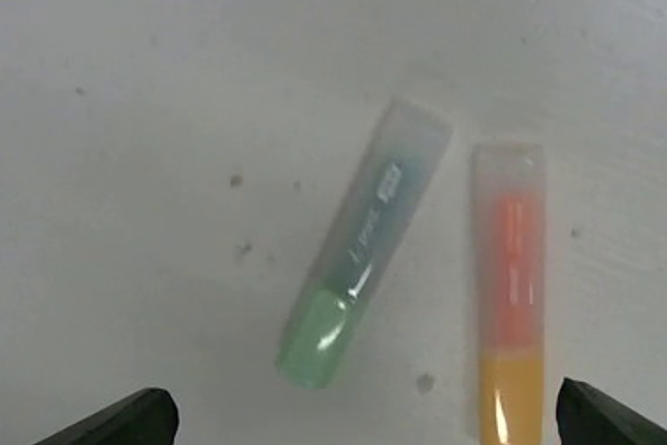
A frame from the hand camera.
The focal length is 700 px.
Give the along-axis distance from the fingertip plane to the orange marker at pixel <509, 296>. I need it in inches. A rough figure will do. Format: JSON

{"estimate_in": 3}

Lateral offset, tool tip to the orange marker at pixel <509, 296> (inches)? A rough figure will do. Format: JSON Positive means left.

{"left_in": -2}

Can you tell me the distance from the gripper's fingers to the green marker at pixel <358, 247> (inches)? A rough figure will do. Format: JSON

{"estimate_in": 5}

